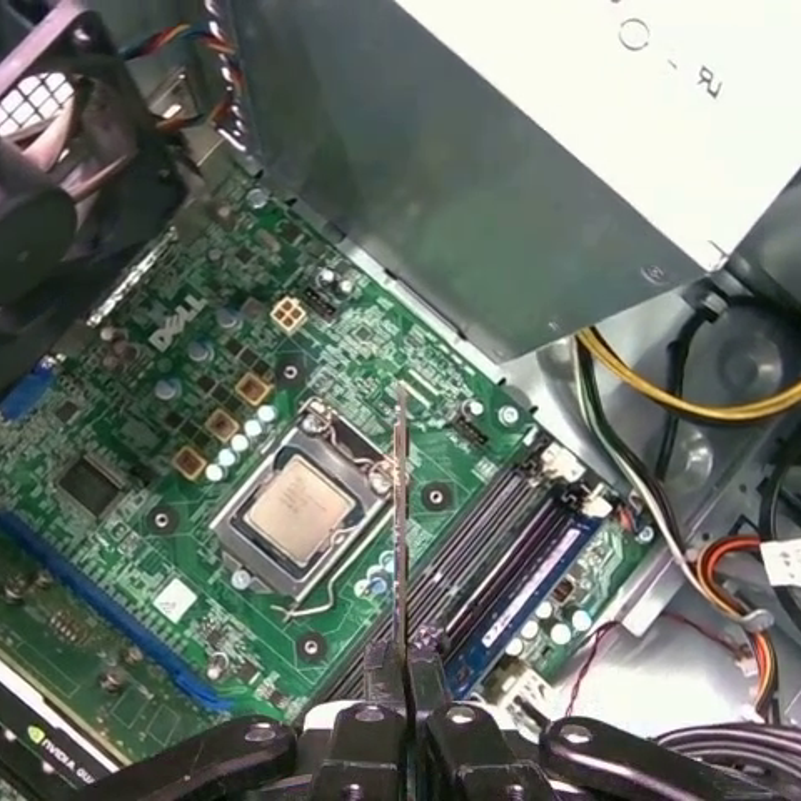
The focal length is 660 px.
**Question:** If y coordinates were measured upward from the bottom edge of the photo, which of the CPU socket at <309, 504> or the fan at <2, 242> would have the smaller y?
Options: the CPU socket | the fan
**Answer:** the CPU socket

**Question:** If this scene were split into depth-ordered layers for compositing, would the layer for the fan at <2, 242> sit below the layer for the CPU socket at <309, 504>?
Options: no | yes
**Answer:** no

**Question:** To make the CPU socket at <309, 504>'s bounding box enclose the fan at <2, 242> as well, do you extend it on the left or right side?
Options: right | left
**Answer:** left

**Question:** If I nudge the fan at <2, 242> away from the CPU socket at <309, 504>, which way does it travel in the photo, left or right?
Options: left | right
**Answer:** left

